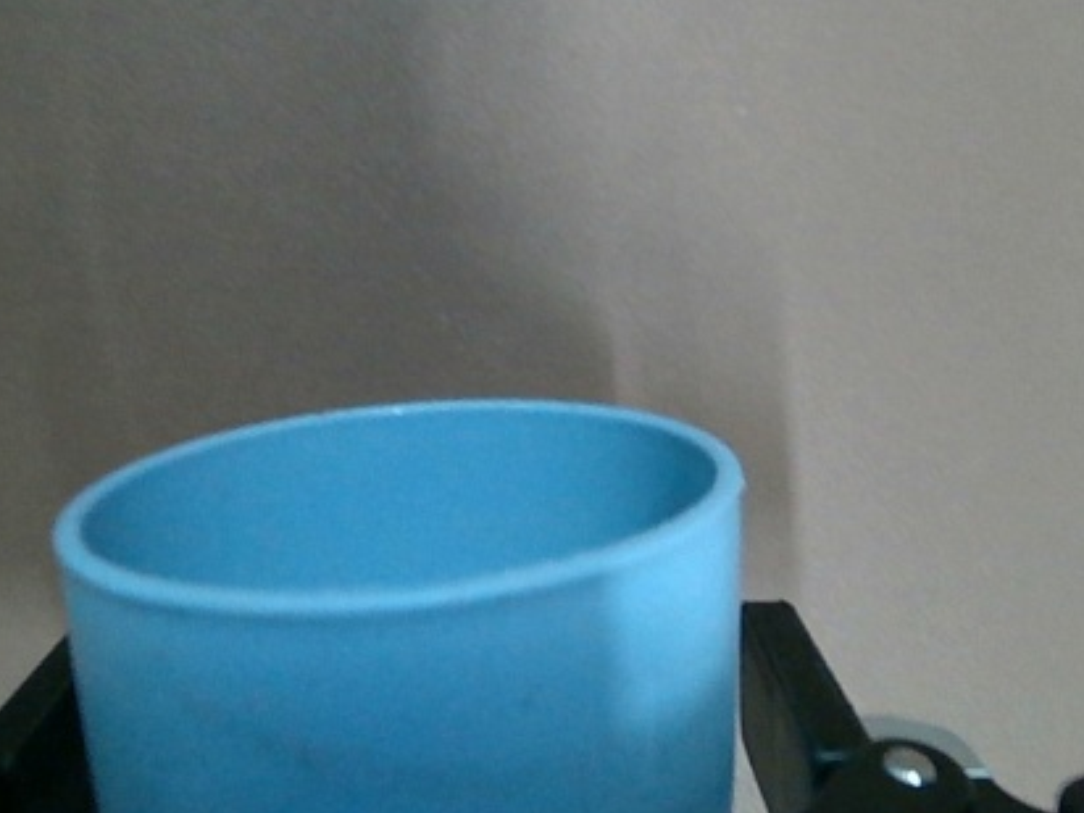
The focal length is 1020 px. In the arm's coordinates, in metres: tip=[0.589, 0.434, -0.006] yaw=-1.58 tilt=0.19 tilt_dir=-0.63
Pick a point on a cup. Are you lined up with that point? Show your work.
Cup: at (414, 653)
Spot straight below the gripper: (444, 645)
Offset right in the picture ≈ -0.006 m
Offset up in the picture ≈ 0.023 m
Picture right, in the arm's axes = (cos(yaw), sin(yaw)) = (cos(-1.58), sin(-1.58)) = (-0.009, -1.000)
Picture up, in the arm's axes = (-sin(yaw), cos(yaw)) = (1.000, -0.009)
Move = offset right · picture right + offset up · picture up = -0.006 · (-0.009, -1.000) + 0.023 · (1.000, -0.009) = (0.023, 0.006) m
Target = tip + move = (0.589, 0.434) + (0.023, 0.006) = (0.612, 0.440) m
Length of the move = √(0.023² + 0.006²) = 0.024 m
Lined up (within 0.02 m)? 0.024 ≥ 0.02, so no
